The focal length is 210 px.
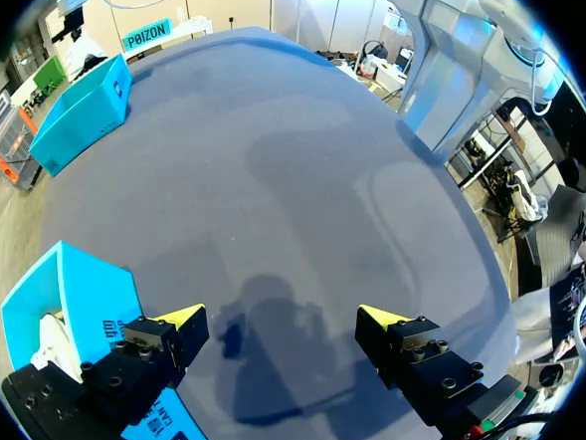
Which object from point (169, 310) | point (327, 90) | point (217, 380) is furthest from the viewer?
point (327, 90)

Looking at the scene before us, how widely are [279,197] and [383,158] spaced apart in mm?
220

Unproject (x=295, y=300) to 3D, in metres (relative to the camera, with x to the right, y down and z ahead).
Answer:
(0.004, 0.100, 0.251)

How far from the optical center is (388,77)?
178.4cm

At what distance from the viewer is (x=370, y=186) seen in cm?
33.5

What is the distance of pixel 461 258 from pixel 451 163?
1.767 m

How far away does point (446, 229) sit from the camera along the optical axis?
1.041 ft

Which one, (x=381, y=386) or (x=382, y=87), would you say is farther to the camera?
(x=382, y=87)

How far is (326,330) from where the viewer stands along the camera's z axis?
0.778ft

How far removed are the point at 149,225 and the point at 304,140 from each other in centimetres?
30.1

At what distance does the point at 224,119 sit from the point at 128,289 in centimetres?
35.1

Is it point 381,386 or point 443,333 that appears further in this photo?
point 443,333

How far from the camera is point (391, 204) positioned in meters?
0.325

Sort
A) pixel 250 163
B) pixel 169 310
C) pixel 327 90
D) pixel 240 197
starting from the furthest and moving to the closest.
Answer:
1. pixel 327 90
2. pixel 250 163
3. pixel 240 197
4. pixel 169 310

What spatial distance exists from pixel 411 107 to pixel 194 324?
0.885m

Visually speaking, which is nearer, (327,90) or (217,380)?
(217,380)

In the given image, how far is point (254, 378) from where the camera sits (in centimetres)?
20.2

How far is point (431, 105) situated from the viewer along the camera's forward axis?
21.75 inches

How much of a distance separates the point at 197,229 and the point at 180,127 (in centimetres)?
24.4

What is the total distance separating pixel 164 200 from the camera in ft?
0.956

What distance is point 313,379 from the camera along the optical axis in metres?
0.208

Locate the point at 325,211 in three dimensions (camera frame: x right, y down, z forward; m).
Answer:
(0.048, -0.013, 0.307)

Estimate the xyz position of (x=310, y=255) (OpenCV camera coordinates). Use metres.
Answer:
(0.024, 0.047, 0.277)
